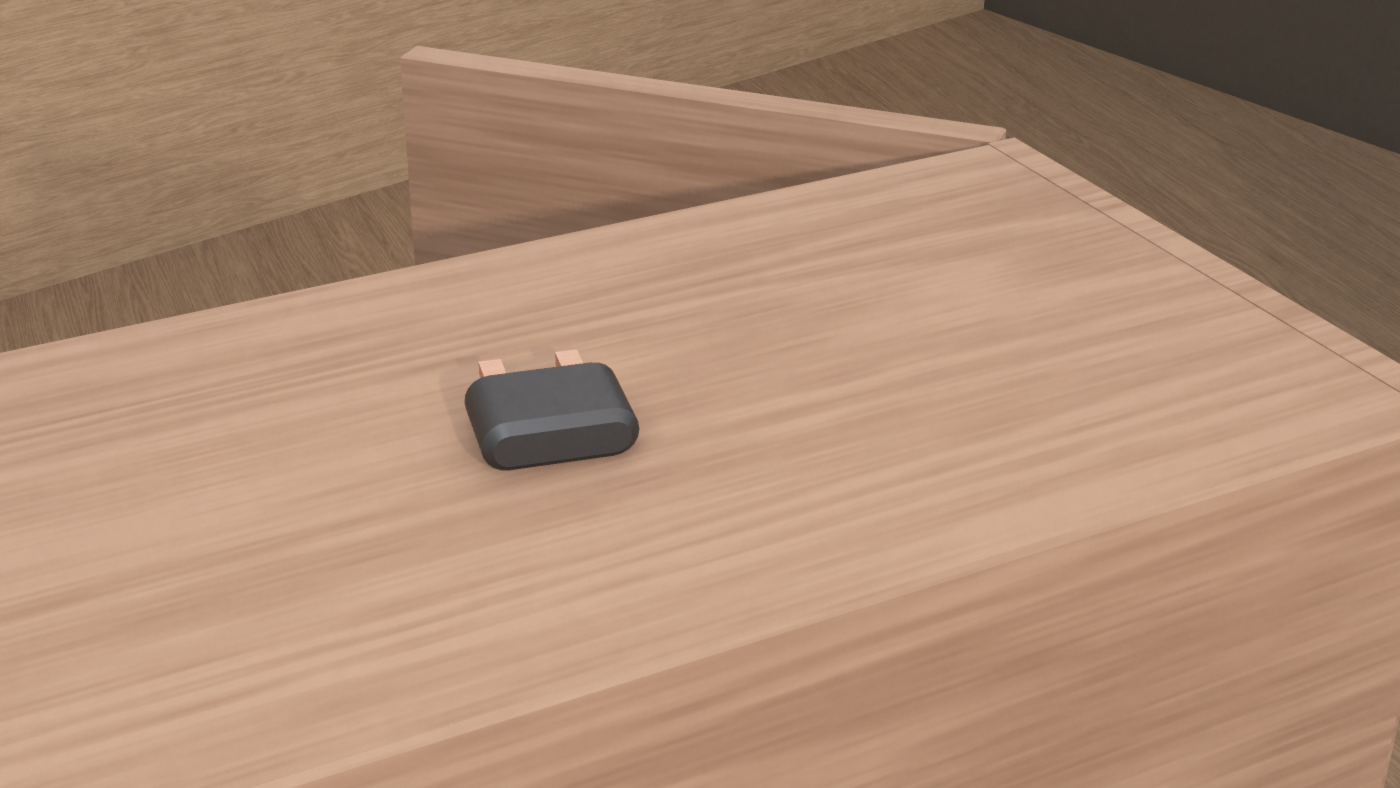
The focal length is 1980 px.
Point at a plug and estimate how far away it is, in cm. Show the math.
Location: (549, 413)
Edges: (470, 419), (625, 397)
Apparent size = √((625 - 470)² + (419 - 397)²) = 157 px
Real size ≈ 4.1 cm
Distance from the camera = focal length × real size / apparent size = 1980 × 4.1 / 157 = 51.7 cm
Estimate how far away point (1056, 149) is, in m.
4.07
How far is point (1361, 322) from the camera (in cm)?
341.5
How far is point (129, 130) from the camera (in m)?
3.49
